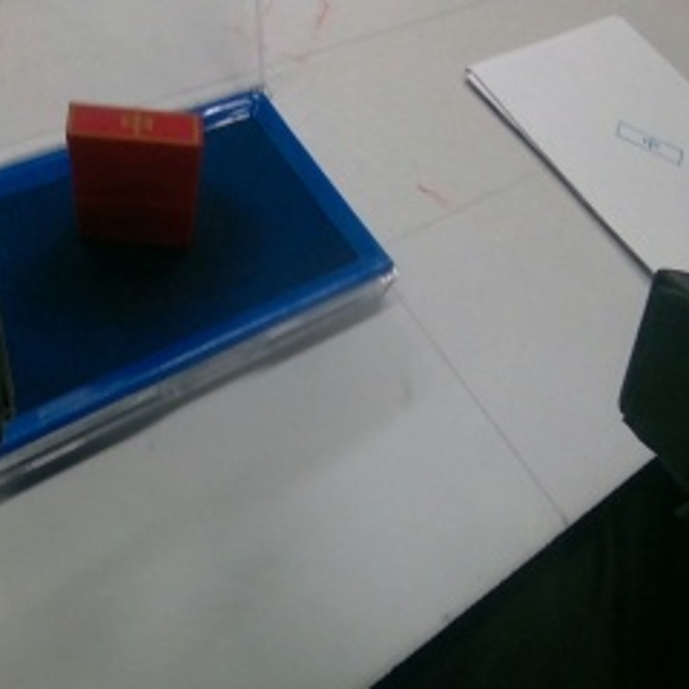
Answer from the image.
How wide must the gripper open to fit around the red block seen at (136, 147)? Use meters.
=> The width across the red block seen at (136, 147) works out to 0.031 metres.
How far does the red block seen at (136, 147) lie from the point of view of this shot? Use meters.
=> The z-distance from the camera to the red block seen at (136, 147) is 0.154 metres.
